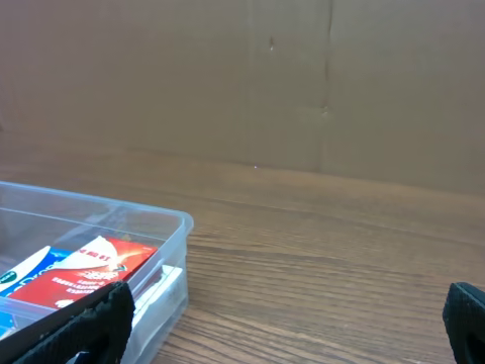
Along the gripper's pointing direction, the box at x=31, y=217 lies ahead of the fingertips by 24.3 centimetres.
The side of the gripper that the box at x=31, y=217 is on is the left.
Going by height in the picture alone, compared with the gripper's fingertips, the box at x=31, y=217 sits higher.
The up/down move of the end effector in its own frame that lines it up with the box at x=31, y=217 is 12.0 centimetres down.
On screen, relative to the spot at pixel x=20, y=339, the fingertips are higher.
